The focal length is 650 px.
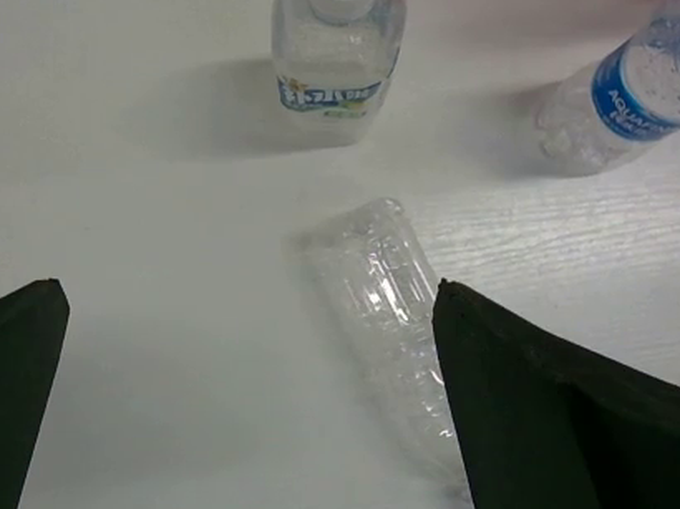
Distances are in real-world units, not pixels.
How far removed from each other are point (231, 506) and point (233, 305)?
0.132 m

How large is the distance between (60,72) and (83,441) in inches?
10.34

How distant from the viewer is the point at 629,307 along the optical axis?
1.488 ft

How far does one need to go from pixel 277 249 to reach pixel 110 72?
17.8cm

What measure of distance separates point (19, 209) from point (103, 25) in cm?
14.7

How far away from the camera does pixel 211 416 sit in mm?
439

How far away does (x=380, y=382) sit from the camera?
0.445 metres

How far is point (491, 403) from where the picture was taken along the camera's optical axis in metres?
0.115

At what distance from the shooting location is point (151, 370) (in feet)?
1.440

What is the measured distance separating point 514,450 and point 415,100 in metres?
0.378

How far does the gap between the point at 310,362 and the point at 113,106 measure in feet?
0.748

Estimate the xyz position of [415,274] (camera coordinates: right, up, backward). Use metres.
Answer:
(0.050, -0.013, -0.449)

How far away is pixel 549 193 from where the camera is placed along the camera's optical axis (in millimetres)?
456

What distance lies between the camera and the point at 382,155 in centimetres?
45.3

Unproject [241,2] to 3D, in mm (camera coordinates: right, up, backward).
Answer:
(-71, 183, -456)

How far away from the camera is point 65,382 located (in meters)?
0.436

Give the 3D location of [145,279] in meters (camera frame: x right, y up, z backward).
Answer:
(-0.135, -0.017, -0.442)

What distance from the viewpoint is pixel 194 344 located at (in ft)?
1.447
